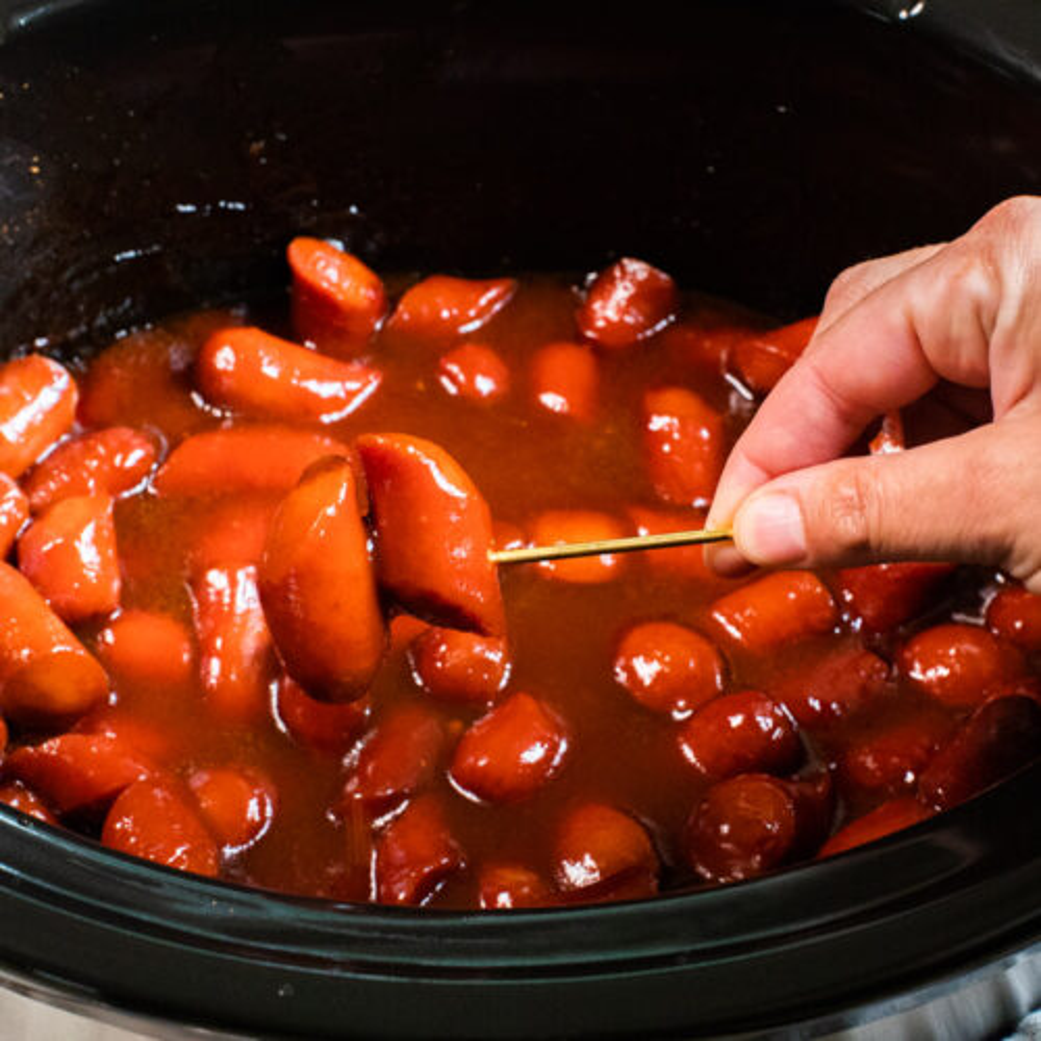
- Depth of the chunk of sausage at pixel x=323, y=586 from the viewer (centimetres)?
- About 45.2 centimetres from the camera.
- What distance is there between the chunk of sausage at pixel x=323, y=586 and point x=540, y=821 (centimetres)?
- About 9.5 centimetres apart.
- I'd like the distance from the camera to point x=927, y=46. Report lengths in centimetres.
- Approximately 59.9 centimetres.
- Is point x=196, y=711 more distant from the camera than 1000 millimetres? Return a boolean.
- False
